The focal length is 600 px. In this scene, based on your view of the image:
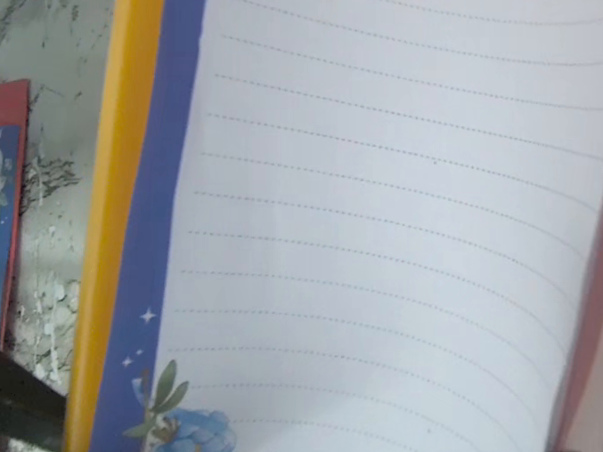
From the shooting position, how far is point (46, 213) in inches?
13.09

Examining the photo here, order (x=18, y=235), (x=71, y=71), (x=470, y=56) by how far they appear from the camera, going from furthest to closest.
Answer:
1. (x=18, y=235)
2. (x=71, y=71)
3. (x=470, y=56)

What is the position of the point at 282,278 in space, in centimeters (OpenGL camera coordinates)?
(-0.3, -1.1, -15.2)

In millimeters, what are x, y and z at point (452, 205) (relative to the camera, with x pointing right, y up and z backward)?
(37, 5, -144)

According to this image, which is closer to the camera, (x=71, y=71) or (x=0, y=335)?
(x=71, y=71)

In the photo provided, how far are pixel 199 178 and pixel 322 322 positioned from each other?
1.68 inches

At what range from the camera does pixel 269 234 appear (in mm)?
151

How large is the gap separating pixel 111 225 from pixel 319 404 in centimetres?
6.1

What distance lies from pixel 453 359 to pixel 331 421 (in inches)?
1.28

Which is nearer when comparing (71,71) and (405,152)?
(405,152)

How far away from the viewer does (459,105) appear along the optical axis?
140mm

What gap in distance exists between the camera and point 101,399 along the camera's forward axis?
157 millimetres

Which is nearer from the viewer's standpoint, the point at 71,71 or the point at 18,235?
the point at 71,71

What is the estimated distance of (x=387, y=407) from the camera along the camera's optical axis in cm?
15.2

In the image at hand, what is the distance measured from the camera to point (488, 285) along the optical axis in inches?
5.53

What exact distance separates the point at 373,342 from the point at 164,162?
0.062 meters

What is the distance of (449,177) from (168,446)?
0.282ft

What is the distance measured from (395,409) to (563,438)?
54mm

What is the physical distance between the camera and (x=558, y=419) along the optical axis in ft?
0.342

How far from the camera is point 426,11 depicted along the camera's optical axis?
0.457 ft

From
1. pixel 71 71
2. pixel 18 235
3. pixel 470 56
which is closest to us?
pixel 470 56

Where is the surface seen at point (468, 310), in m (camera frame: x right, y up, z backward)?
(0.041, -0.020, -0.143)

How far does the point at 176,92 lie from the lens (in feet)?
0.483
